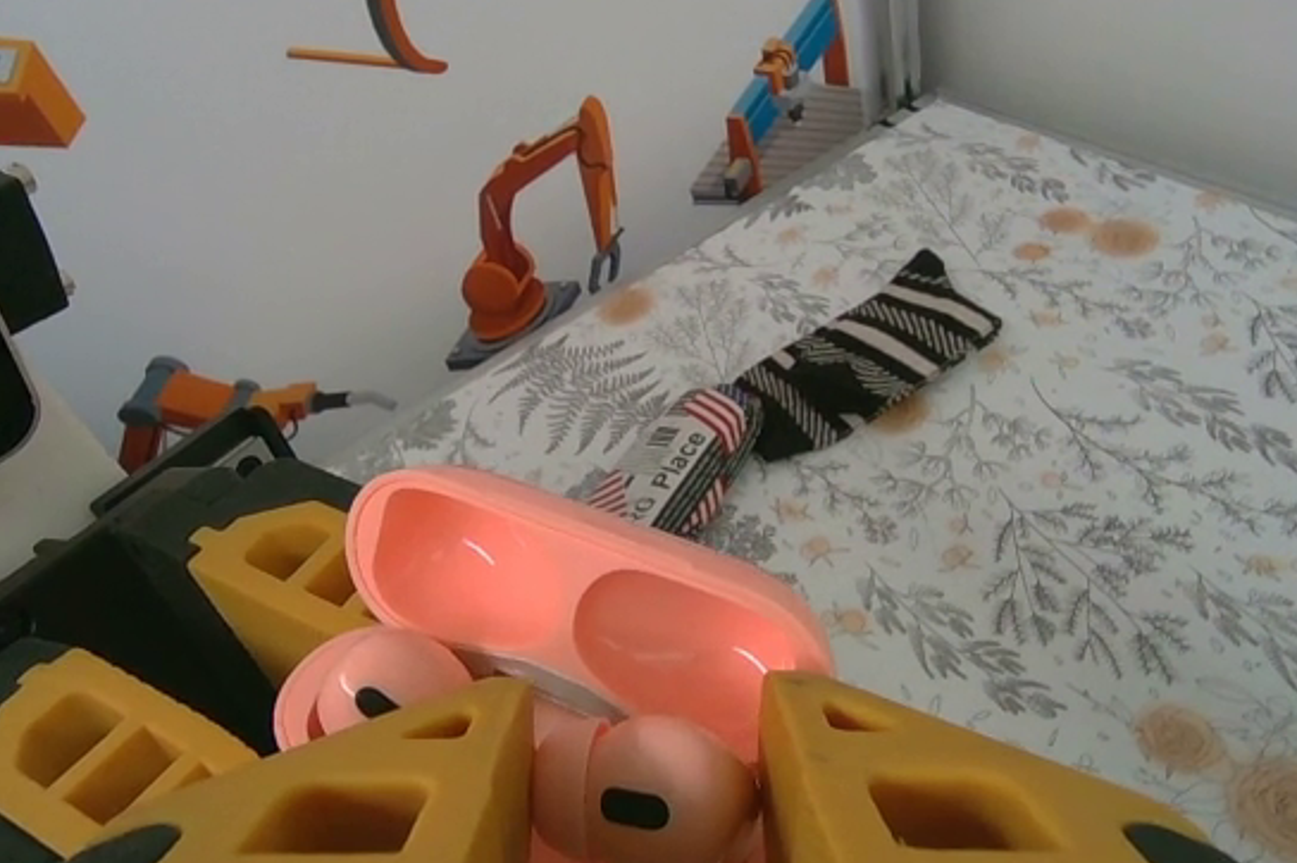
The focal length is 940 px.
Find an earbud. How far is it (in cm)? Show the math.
Pixel: (647, 799)
Endpoints: (532, 803), (756, 803)
Size in pixels = 756 − 532 = 224 px
Real size ≈ 2.1 cm
Distance = focal length × real size ÷ size in pixels = 940 × 2.1 ÷ 224 = 8.8 cm
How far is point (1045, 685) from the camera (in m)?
0.405
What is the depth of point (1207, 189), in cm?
61.4
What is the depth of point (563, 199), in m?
0.724
